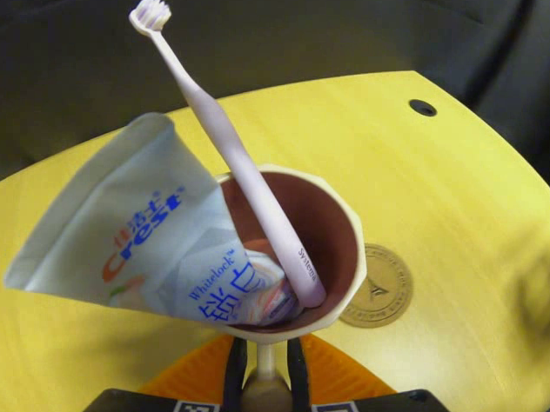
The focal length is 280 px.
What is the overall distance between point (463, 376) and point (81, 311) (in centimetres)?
38.7

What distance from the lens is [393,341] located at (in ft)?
0.679

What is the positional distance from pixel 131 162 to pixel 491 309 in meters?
0.346

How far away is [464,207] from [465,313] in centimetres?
15.1

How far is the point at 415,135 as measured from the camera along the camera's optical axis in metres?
0.365

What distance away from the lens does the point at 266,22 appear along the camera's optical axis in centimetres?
25.8

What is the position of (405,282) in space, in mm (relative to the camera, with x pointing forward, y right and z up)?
(240, 127, -84)

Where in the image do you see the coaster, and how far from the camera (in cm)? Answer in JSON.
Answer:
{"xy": [379, 298], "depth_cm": 23.1}

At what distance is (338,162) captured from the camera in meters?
0.323

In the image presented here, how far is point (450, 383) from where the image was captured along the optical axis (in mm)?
175

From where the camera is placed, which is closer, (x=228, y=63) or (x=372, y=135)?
(x=228, y=63)

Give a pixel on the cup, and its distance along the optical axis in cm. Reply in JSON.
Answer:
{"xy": [334, 238], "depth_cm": 11.9}

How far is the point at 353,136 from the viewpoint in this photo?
0.353 metres

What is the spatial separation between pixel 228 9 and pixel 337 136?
0.225 m

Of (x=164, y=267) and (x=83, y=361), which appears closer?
(x=164, y=267)

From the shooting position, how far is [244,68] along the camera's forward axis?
0.320 meters

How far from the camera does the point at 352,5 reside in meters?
0.264

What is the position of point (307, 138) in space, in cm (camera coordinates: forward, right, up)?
(34.5, 4.2, 9.8)

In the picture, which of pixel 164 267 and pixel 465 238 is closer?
pixel 164 267
